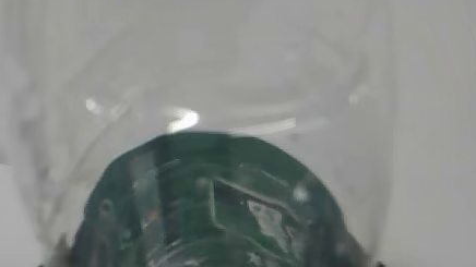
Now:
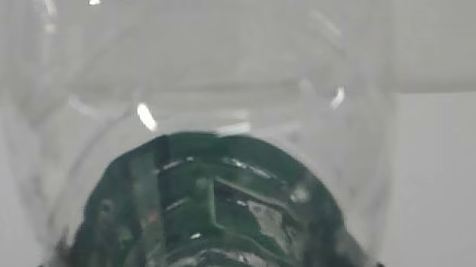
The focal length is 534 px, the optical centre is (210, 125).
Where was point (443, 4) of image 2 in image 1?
[418, 198]
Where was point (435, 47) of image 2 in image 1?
[403, 229]
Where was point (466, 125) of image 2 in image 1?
out of view
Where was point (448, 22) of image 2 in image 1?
[419, 213]
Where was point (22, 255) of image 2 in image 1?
out of view
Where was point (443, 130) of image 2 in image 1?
out of view
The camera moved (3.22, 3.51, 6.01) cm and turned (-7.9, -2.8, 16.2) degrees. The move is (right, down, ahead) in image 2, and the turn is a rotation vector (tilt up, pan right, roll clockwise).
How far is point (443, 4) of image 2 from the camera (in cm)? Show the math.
In image 1: (418, 198)
Lens distortion: small
With the camera's turn undone = (418, 198) rotated by (7.9, 2.8, -16.2) degrees = (450, 60)
Disparity in y = 60 − 4 = 56 px
Pixels from centre = 60 − 125 = -65 px
Depth = (focal length × move down − pixels from centre × move ahead) ÷ disparity = (534 × 3.51 − (-65) × 6.01) ÷ 56 = (1874.34 − (-390.65)) ÷ 56 = 2264.99 ÷ 56 = 40.4 cm
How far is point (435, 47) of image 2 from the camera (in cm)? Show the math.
In image 1: (403, 229)
Lens distortion: small
With the camera's turn undone = (403, 229) rotated by (7.9, 2.8, -16.2) degrees = (442, 95)
Disparity in y = 95 − 47 = 48 px
Pixels from centre = 95 − 125 = -30 px
Depth = (focal length × move down − pixels from centre × move ahead) ÷ disparity = (534 × 3.51 − (-30) × 6.01) ÷ 48 = (1874.34 − (-180.3)) ÷ 48 = 2054.64 ÷ 48 = 42.8 cm
